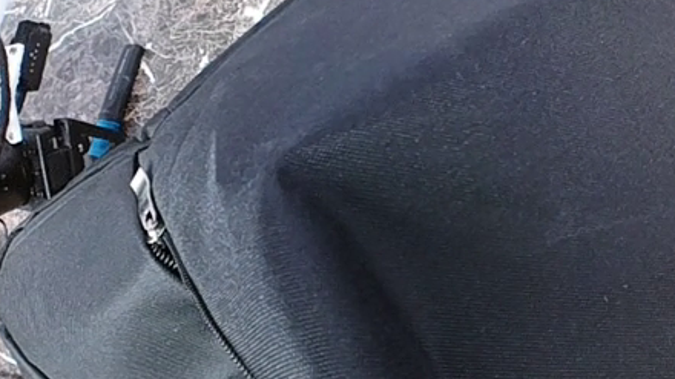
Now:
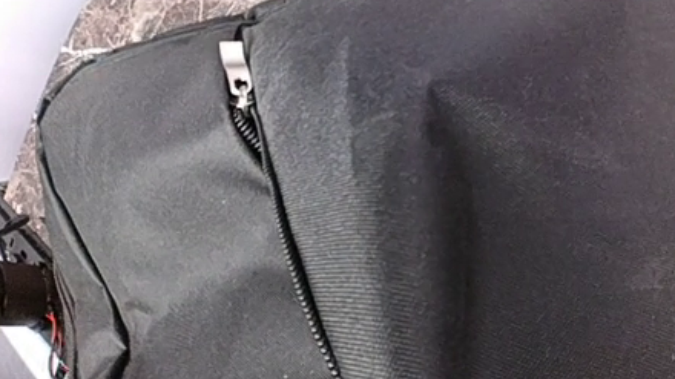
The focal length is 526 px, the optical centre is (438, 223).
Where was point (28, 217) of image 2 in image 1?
out of view
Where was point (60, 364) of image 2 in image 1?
out of view
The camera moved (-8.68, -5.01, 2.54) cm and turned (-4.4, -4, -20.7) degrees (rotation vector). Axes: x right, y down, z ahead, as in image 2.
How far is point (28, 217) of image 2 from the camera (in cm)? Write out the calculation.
In image 1: out of view, so can't triangulate
Depth ≈ 45.4 cm
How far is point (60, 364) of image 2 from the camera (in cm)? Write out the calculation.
In image 1: out of view, so can't triangulate
Depth ≈ 40.7 cm
